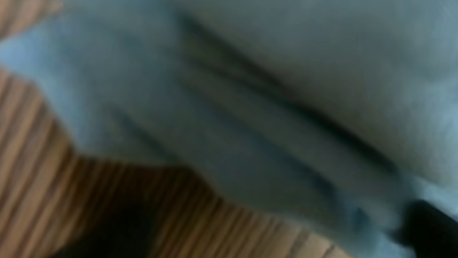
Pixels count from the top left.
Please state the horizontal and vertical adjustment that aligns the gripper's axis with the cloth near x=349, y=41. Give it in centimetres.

right: 1.7 and up: 4.3

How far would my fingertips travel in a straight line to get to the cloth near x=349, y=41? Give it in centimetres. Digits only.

4.8

